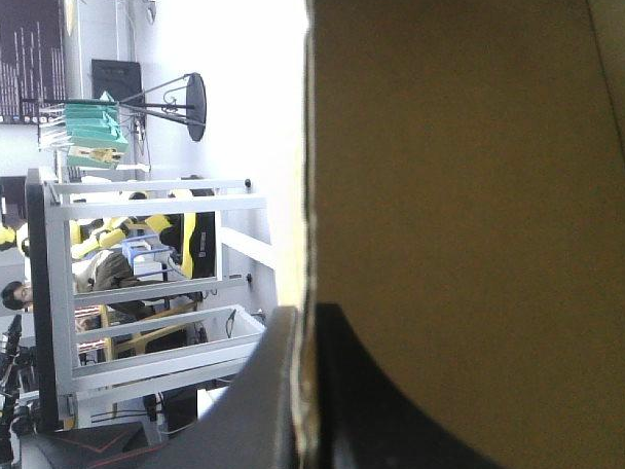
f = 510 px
Q1. Nearer to camera: the spot at (98, 143), or the spot at (130, 69)?
[a] the spot at (130, 69)
[b] the spot at (98, 143)
A1. b

Q2. What's the spatial distance between the spot at (5, 79) and the spot at (73, 95)?
[a] 0.88 m
[b] 0.58 m
A2. b

Q3. Depth of the spot at (73, 95) from the viewer?
[a] 4.99 m
[b] 2.32 m
A3. a

